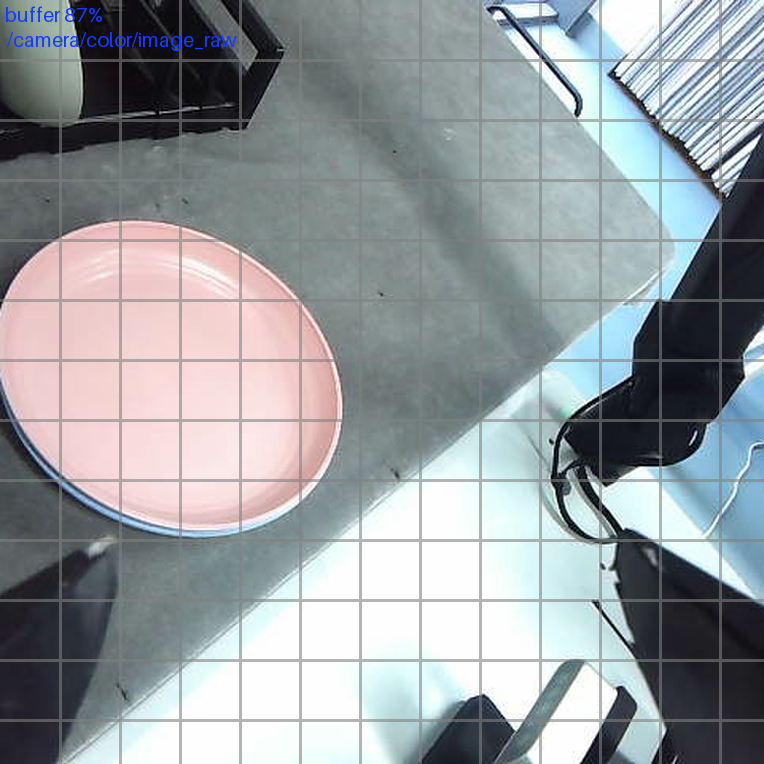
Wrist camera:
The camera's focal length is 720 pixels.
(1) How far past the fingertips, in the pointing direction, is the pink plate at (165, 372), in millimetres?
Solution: Approx. 311mm.
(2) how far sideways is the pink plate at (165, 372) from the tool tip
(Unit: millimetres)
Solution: Left 125mm.
